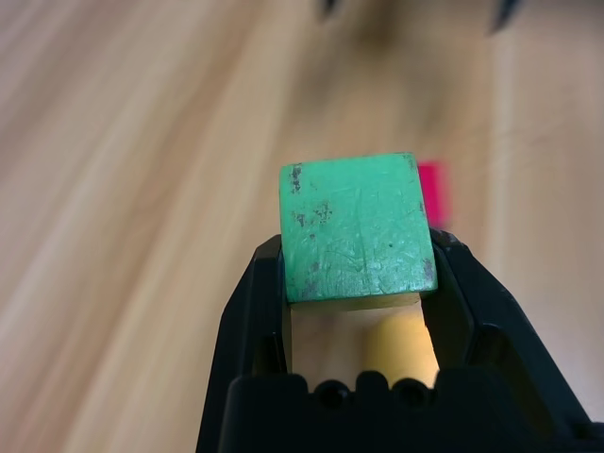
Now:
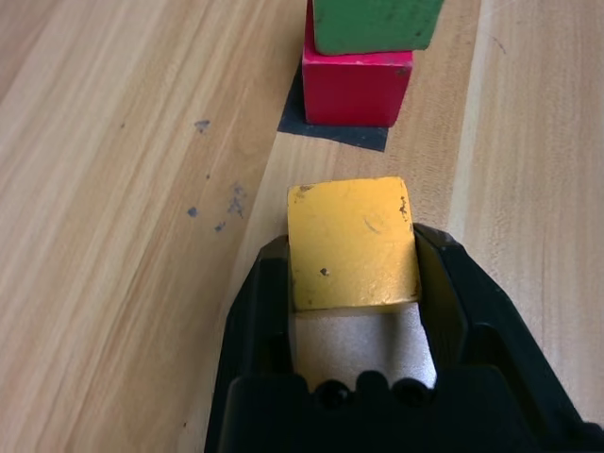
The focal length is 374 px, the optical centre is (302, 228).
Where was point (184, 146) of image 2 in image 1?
hidden
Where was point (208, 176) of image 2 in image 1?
hidden
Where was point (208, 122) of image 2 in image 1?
hidden
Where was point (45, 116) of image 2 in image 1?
[190, 251]
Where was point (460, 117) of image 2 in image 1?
[489, 243]
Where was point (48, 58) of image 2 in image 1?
[189, 209]
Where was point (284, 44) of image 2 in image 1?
hidden
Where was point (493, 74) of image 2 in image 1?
[512, 207]
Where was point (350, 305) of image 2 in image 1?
moved
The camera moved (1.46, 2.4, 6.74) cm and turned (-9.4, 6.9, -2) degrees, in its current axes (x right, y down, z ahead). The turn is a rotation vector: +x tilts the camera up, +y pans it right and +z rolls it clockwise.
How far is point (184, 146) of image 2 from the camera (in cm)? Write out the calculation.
Same point in image 1: hidden, so can't triangulate
Depth ≈ 16.6 cm
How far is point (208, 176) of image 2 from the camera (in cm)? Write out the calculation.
Same point in image 1: hidden, so can't triangulate
Depth ≈ 16.1 cm
